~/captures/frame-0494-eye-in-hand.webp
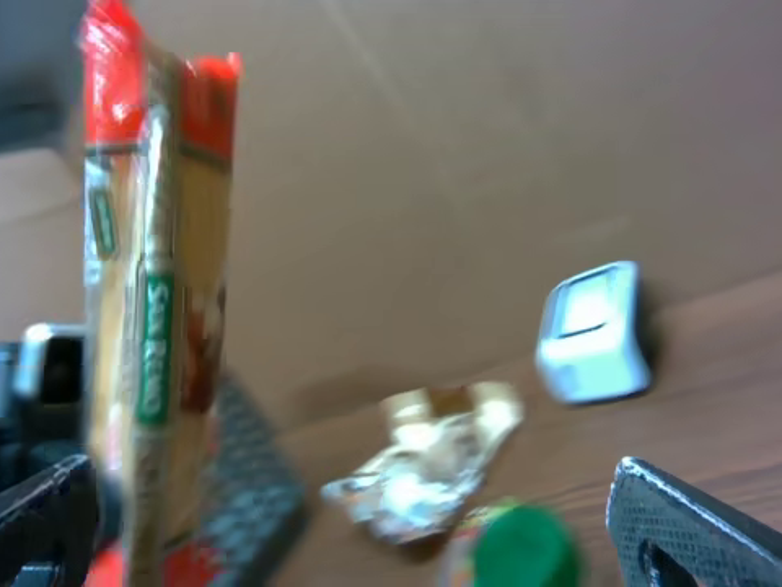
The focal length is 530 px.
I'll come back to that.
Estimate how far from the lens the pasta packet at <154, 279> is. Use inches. 8.9 in
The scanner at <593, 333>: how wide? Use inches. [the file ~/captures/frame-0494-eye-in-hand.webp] 3.6 in
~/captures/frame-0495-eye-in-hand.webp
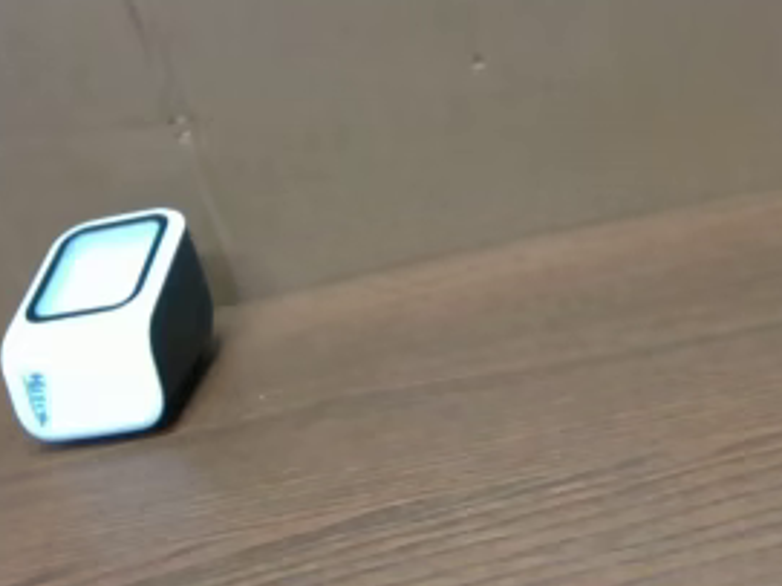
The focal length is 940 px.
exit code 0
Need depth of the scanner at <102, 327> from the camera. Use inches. 19.3 in
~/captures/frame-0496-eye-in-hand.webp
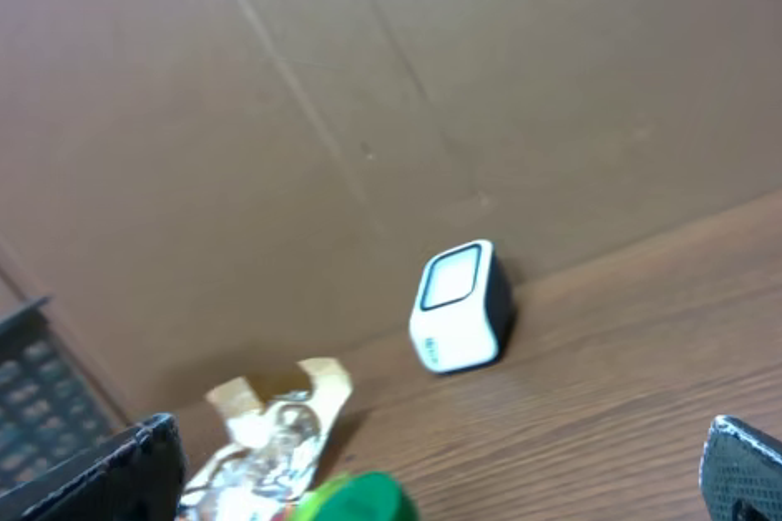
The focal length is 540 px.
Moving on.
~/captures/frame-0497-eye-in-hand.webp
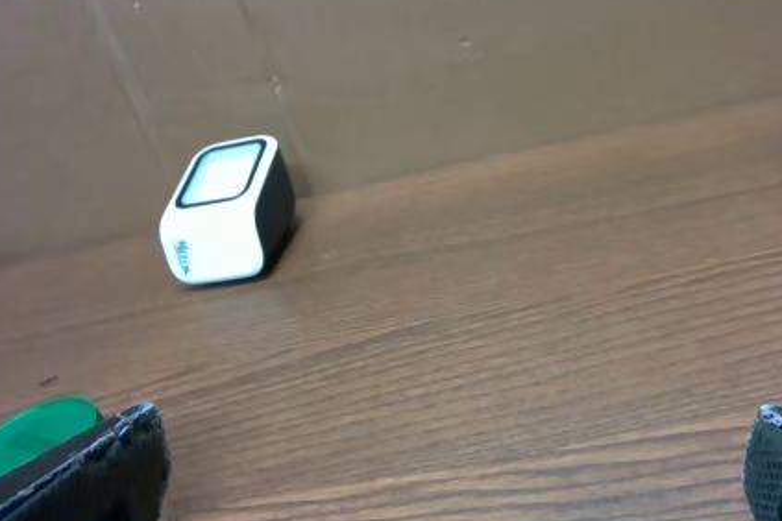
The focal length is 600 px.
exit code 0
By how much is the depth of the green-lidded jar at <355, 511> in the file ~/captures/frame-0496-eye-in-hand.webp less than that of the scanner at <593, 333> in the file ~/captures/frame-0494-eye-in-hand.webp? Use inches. 7.6 in
